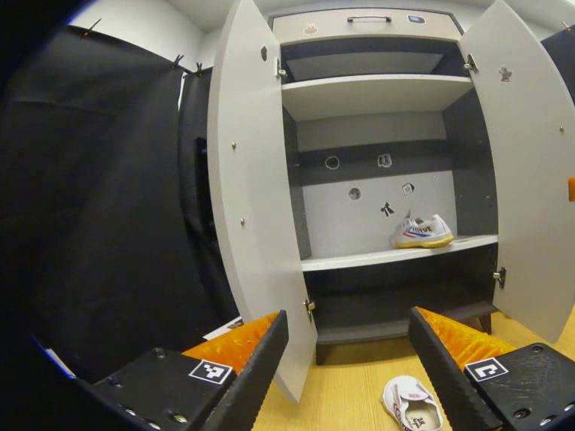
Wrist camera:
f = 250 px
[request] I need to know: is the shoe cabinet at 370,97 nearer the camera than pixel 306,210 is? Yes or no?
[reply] Yes.
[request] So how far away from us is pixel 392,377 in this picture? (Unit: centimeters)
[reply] 39.2 cm.
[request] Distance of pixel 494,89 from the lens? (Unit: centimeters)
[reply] 28.7 cm.
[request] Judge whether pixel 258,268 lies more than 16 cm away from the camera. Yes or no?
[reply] Yes.
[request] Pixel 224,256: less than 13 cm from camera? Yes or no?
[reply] No.
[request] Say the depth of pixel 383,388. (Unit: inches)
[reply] 14.4 in.
